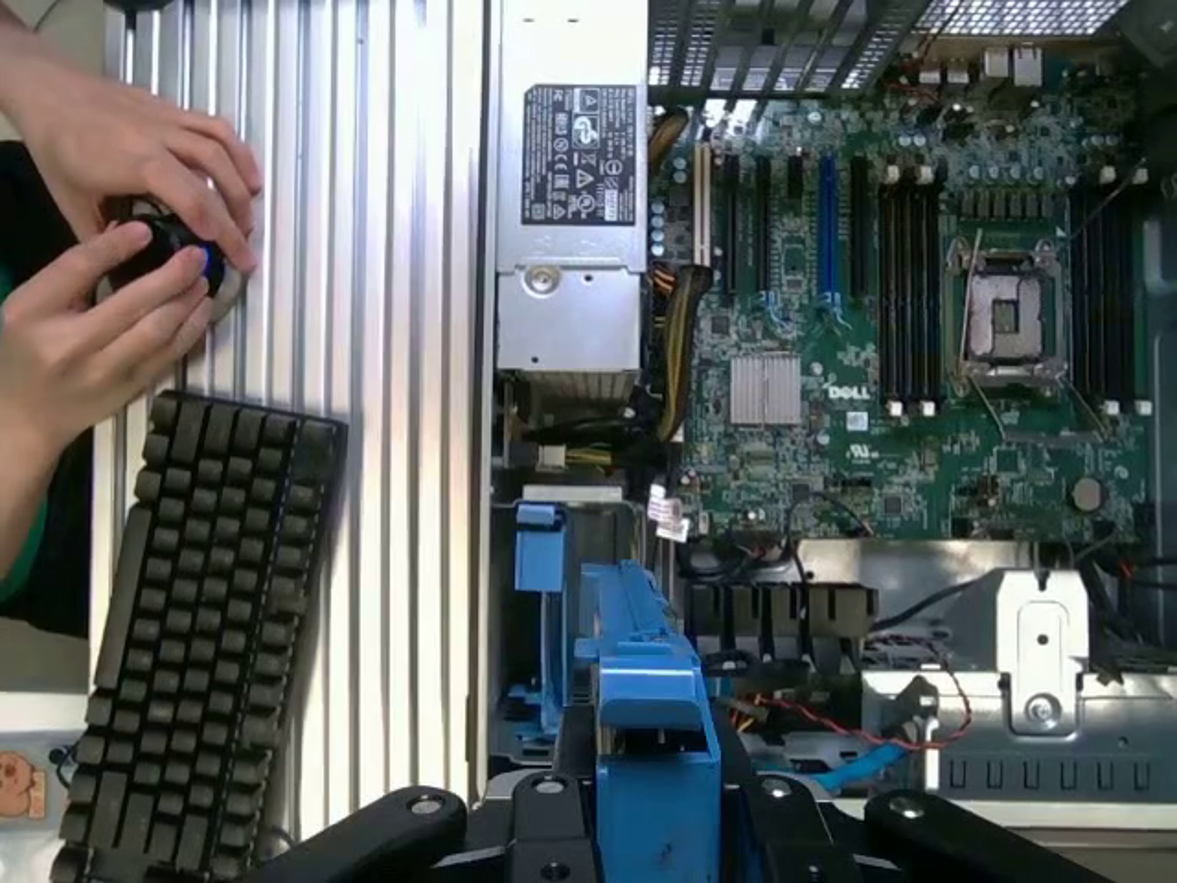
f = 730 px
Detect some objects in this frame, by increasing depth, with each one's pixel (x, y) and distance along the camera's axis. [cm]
- silver power supply unit: [572, 177]; 31.7 cm
- black keyboard: [223, 538]; 44.4 cm
- green motherboard: [924, 315]; 45.5 cm
- open computer server chassis: [883, 287]; 45.6 cm

